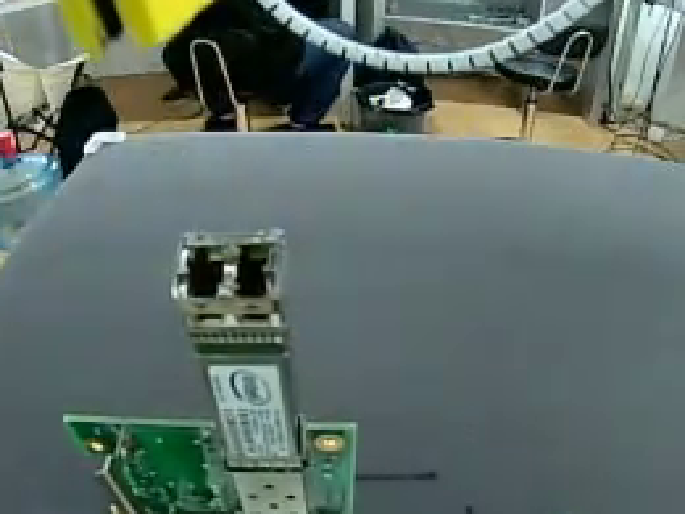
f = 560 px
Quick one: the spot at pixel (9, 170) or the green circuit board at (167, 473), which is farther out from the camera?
the spot at pixel (9, 170)

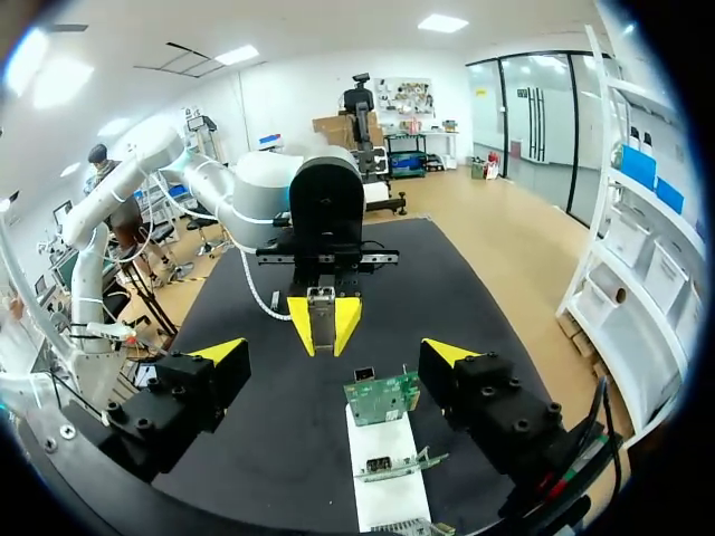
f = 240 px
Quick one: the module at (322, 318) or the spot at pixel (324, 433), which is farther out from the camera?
the spot at pixel (324, 433)

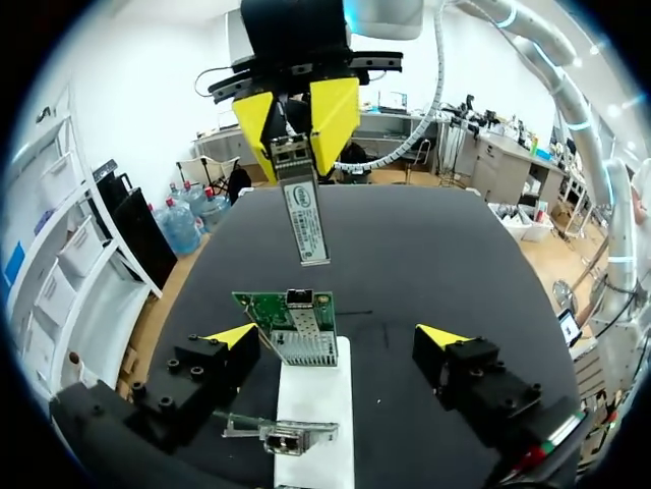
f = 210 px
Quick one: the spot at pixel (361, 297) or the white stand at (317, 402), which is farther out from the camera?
the spot at pixel (361, 297)

